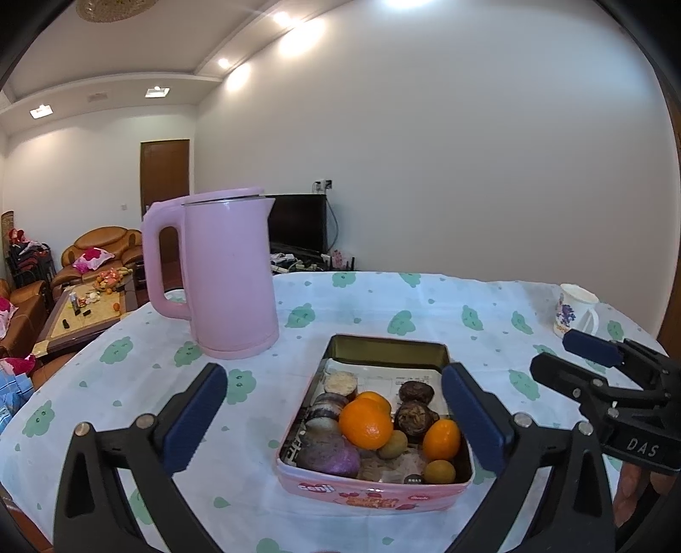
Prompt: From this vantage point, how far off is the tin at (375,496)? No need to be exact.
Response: The depth is 14 centimeters.

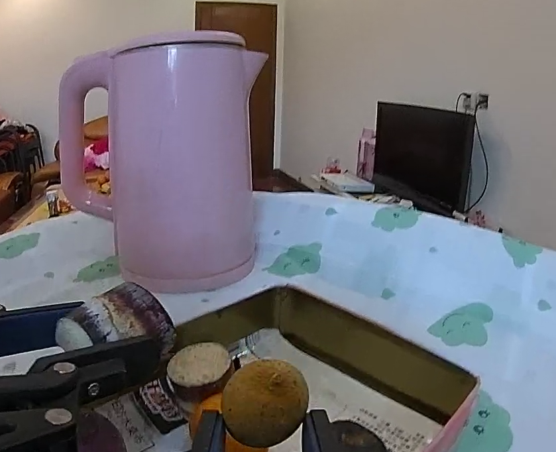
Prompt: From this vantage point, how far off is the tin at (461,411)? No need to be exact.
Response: The depth is 15 centimeters.

